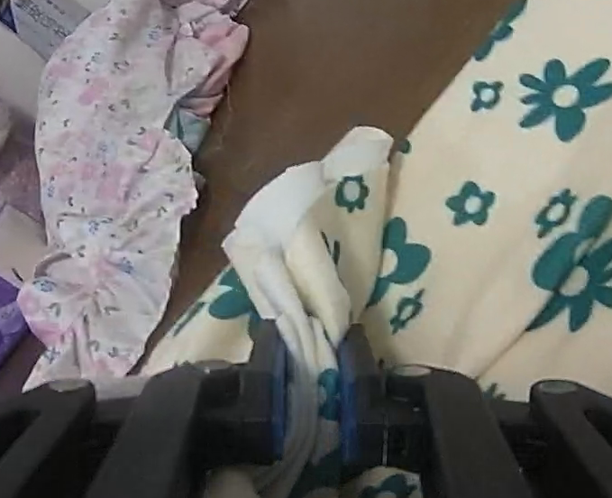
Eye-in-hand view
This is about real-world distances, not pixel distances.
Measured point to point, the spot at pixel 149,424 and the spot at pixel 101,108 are 395 millimetres apart.
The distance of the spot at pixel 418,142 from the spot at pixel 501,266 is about 64 millimetres.
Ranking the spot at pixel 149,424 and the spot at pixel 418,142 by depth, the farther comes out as the spot at pixel 418,142.
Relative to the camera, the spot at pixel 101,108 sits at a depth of 444 millimetres.
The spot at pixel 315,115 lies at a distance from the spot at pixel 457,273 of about 166 millimetres.
